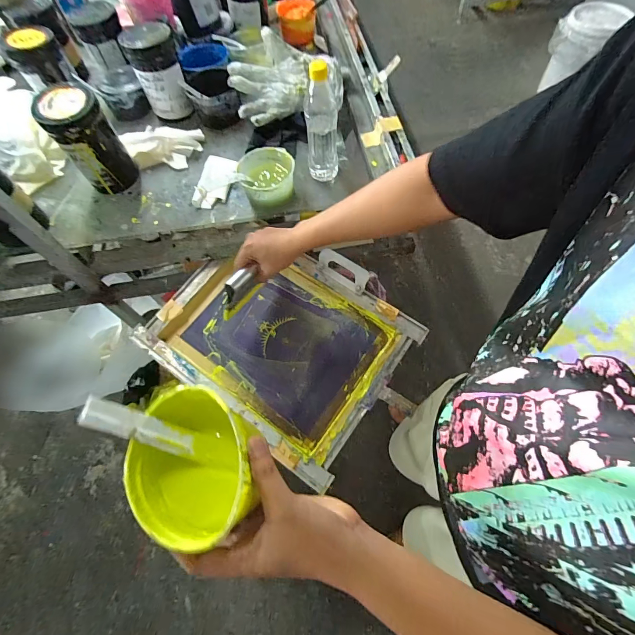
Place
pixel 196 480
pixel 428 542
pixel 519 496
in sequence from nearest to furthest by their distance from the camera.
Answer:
pixel 519 496 → pixel 196 480 → pixel 428 542

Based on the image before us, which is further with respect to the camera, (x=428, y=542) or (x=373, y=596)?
(x=428, y=542)

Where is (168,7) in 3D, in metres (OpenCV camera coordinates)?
(-0.405, -0.842, 0.922)

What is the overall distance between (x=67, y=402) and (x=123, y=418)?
108.7cm

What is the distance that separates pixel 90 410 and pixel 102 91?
0.924 metres

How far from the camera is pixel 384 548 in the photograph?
0.900 ft

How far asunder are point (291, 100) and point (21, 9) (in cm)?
79.6

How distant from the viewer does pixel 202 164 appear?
2.632 feet

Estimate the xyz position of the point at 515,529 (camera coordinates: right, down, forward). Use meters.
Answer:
(0.164, 0.175, 0.281)

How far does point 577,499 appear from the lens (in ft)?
0.769

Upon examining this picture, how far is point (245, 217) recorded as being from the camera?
2.343 ft

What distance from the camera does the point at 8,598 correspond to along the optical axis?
1.148 meters

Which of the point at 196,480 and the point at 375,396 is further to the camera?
the point at 375,396

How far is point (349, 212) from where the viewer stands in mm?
478

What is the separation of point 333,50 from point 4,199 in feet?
3.227

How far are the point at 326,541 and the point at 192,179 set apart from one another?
30.17 inches

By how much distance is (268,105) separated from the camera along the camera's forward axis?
2.632 ft

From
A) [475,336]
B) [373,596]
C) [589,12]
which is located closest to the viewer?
[373,596]

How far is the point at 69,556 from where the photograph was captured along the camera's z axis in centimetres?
120.8

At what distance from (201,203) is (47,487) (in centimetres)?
130.0

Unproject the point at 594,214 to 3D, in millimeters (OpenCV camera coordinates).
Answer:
(195, -72, 239)

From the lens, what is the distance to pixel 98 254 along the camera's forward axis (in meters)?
0.735

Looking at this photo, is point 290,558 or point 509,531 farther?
point 509,531
